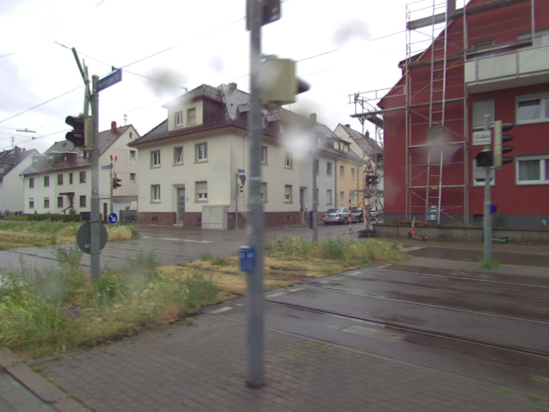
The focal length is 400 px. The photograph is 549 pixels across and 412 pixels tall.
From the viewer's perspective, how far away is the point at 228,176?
87.6 feet

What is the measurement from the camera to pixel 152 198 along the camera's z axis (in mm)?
31993

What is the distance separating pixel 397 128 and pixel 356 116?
2249mm

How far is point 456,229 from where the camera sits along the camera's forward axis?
1822 cm

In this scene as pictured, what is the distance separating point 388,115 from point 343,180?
21.8 meters

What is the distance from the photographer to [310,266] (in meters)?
10.0

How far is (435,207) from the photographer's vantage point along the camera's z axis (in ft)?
62.6

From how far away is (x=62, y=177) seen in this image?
47.6 m

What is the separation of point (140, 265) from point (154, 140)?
854 inches

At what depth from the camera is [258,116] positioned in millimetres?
3285

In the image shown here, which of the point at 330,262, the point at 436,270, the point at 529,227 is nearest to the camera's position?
the point at 436,270

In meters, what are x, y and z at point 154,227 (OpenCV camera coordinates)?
(-9.76, 1.73, 31.48)

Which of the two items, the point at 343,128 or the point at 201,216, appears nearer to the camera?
the point at 201,216

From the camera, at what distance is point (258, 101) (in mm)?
3296

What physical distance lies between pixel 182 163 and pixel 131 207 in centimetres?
1061

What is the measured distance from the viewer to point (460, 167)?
20307mm

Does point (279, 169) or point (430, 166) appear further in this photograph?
point (279, 169)

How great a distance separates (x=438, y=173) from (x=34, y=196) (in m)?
52.5

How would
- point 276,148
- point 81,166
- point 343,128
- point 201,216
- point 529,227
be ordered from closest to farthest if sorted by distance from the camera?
point 529,227
point 201,216
point 276,148
point 81,166
point 343,128

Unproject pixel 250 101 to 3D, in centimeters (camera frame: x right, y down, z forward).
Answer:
(-21, -85, 329)

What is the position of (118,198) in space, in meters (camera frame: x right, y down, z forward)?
(-18.66, -0.90, 45.80)

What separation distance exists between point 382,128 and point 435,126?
663cm
